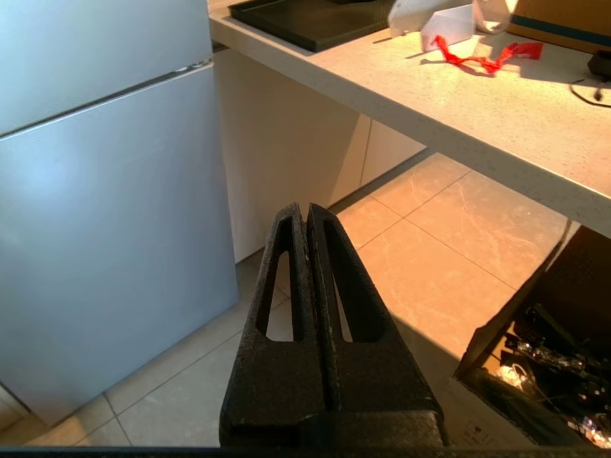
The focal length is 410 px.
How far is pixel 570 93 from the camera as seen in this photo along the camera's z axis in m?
0.592

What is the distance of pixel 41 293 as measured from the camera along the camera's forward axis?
29.54 inches

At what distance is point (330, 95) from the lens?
24.91 inches

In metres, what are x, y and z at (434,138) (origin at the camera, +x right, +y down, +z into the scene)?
(0.162, -0.115, 0.538)

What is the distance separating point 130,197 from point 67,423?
687mm

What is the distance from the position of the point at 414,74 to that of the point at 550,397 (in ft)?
3.075

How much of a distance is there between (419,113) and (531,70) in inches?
9.12

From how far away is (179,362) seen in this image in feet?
3.775

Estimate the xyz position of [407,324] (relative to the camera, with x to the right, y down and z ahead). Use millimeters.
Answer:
(300, 285, 1260)

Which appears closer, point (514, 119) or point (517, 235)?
point (514, 119)

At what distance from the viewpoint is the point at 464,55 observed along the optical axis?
67.3 centimetres

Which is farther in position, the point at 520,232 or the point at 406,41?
the point at 520,232

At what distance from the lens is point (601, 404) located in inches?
42.48

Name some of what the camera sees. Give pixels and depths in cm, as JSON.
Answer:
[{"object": "floor tiles", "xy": [435, 255], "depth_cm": 145.7}]

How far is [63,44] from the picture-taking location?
22.23 inches

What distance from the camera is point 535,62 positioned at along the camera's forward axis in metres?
0.660

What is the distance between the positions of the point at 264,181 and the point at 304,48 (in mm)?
530

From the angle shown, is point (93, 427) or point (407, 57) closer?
point (407, 57)
